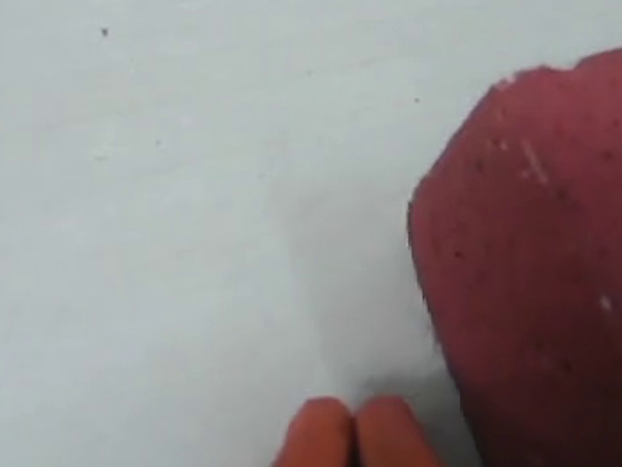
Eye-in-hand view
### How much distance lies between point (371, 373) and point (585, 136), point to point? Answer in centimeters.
5.9

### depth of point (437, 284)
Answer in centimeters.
14.7

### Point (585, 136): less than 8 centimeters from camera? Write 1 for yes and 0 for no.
0

